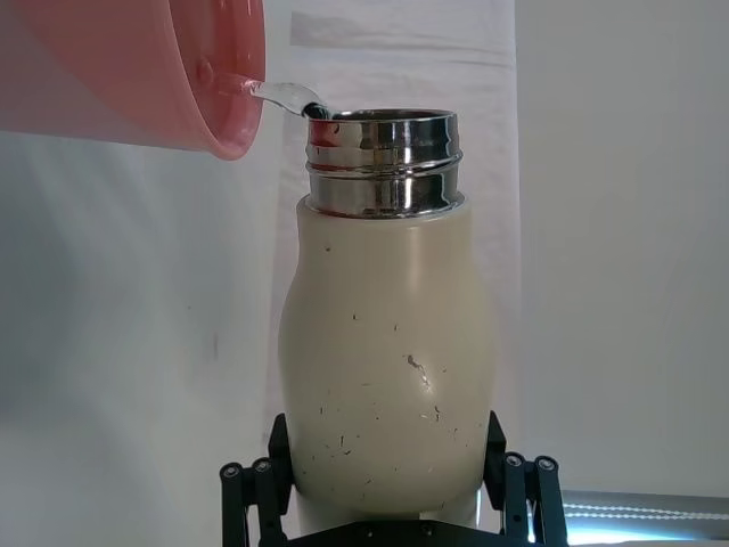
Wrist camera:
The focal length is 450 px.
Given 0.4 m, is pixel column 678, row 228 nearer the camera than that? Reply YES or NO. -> NO
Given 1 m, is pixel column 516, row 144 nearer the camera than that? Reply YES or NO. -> YES
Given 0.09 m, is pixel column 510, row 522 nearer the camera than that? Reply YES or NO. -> NO
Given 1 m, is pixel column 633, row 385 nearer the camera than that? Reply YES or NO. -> YES
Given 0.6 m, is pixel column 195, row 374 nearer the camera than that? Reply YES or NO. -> YES
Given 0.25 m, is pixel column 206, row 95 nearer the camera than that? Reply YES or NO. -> YES
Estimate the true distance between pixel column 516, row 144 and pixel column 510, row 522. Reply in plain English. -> That's roughly 0.551 m.
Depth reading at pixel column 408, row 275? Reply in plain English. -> Approximately 0.114 m.
